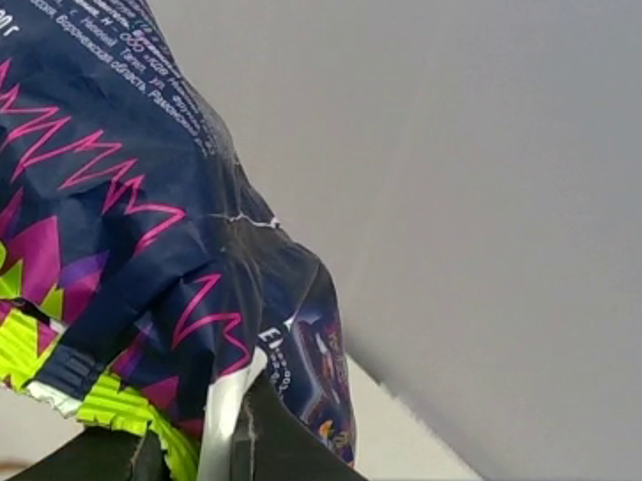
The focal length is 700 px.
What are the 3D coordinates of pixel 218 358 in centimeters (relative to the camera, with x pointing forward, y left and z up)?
(9.3, 1.4, -1.6)

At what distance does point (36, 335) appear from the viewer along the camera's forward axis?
0.315 ft

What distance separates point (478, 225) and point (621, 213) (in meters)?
0.123

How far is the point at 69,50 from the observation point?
0.362 feet

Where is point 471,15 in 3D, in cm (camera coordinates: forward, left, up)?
(55.2, -11.2, 17.0)

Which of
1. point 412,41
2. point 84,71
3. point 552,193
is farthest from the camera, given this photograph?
point 412,41

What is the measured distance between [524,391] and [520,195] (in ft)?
0.613

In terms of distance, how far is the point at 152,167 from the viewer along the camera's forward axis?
0.102 meters

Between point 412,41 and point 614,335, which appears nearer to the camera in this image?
point 614,335

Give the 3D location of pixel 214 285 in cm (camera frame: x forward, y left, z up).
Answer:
(9.7, 1.5, -0.6)

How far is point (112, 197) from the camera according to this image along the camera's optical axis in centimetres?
9.8

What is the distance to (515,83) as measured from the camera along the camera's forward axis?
547 millimetres

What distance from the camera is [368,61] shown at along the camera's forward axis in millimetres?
637

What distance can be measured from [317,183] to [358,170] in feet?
0.210

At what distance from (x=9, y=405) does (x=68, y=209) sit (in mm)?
640

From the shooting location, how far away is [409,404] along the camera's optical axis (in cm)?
76.6

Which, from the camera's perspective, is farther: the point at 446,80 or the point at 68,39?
the point at 446,80

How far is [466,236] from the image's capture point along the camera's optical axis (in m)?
0.629

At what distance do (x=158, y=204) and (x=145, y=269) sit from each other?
0.034 feet

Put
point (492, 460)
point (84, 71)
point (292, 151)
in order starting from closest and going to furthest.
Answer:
point (84, 71) < point (492, 460) < point (292, 151)

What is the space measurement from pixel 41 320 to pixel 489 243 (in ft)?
1.801

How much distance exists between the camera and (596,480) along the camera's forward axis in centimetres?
61.8
